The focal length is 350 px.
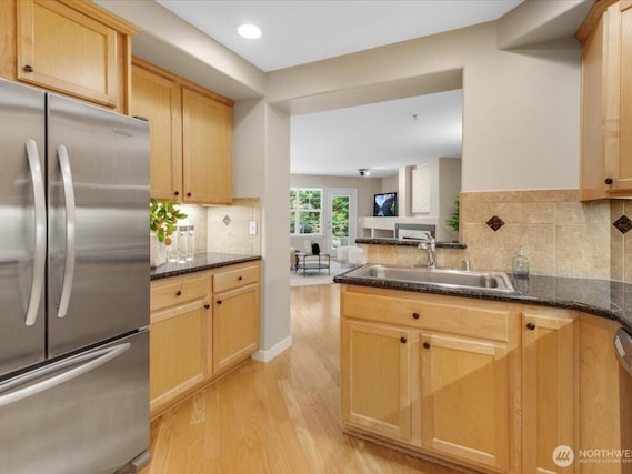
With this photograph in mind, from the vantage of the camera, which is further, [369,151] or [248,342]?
[369,151]

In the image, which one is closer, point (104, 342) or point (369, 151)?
point (104, 342)

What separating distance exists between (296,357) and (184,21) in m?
2.68

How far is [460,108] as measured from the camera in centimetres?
388

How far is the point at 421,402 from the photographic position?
1.75 meters

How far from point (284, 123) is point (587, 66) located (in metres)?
2.16

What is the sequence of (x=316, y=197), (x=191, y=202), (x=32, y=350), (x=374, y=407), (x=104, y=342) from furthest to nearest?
(x=316, y=197) > (x=191, y=202) > (x=374, y=407) > (x=104, y=342) > (x=32, y=350)

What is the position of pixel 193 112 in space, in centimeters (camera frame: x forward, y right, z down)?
(267, -95, -96)

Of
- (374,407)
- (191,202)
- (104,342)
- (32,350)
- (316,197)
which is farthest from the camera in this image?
(316,197)

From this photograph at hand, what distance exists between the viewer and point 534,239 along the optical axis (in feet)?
6.87

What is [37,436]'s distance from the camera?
126 centimetres

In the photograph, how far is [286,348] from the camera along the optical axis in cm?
329

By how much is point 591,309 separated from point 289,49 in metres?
2.36

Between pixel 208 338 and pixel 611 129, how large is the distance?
8.45ft

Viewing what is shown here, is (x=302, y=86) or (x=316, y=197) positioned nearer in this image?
(x=302, y=86)

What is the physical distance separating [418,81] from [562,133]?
968 millimetres

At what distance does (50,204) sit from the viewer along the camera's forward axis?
4.16ft

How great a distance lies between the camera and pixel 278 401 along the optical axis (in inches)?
93.4

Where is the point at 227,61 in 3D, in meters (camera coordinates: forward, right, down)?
(2.50, -0.64, -1.27)

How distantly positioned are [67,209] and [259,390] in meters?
1.81

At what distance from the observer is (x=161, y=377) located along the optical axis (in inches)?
81.6

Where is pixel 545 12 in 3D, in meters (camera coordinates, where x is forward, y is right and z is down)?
(1.89, 1.21, -1.19)

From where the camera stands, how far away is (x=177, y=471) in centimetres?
169
